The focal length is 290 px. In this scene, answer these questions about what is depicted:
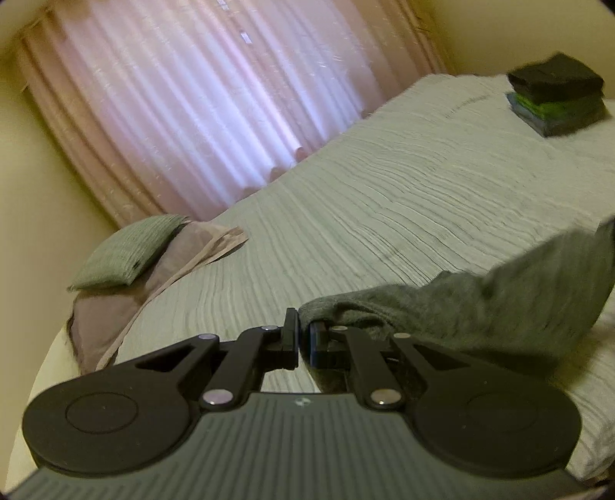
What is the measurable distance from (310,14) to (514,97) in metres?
1.40

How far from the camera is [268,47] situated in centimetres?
149.2

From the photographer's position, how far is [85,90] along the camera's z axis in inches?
51.69

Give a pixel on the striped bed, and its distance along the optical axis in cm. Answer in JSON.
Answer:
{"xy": [383, 192], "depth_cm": 79.3}

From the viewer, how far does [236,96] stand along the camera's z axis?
1.62 metres

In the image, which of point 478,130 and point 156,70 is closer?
point 478,130

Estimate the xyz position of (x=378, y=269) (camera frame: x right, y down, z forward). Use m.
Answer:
(0.152, 0.055, 0.568)

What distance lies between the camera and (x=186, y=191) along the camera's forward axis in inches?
70.54

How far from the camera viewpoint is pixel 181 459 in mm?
38

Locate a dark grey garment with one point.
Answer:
(480, 303)

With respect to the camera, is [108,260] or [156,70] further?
[156,70]

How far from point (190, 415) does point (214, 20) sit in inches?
79.71

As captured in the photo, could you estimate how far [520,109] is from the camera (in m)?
0.68

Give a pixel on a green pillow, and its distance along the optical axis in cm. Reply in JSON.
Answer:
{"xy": [123, 254], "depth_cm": 79.6}

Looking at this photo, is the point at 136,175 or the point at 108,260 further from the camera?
the point at 136,175

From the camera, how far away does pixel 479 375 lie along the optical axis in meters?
0.06

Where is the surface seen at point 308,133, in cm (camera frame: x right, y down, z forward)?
(3.1, -70.3, 177.1)

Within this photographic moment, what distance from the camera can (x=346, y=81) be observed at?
1.67m

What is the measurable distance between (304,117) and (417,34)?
3.704ft

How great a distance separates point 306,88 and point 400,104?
63.7 centimetres

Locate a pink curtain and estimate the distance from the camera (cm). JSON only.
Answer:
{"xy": [193, 96], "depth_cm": 155.4}
